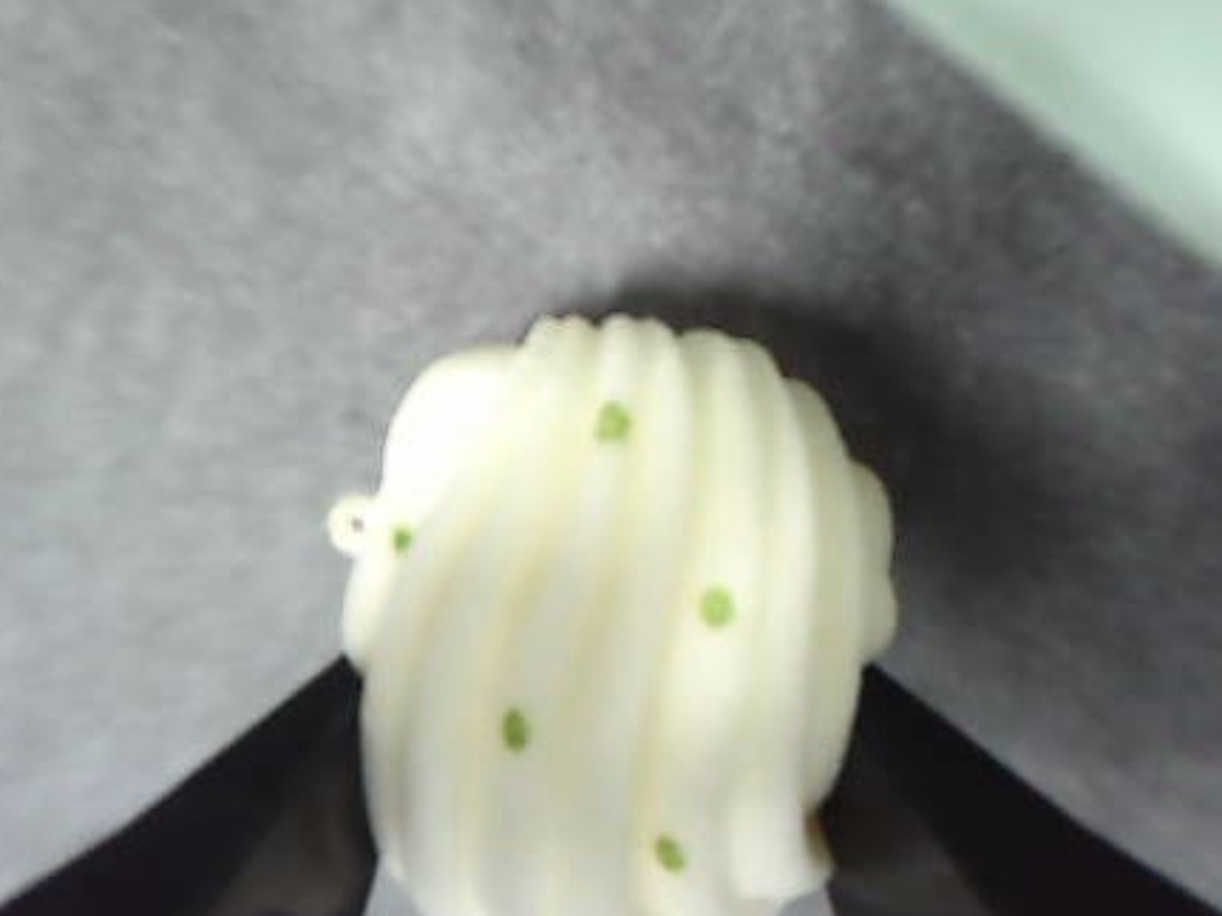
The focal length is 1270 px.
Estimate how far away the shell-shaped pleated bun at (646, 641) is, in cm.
10.1
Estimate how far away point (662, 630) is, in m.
0.094
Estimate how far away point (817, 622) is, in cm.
9.5
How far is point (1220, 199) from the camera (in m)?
0.110
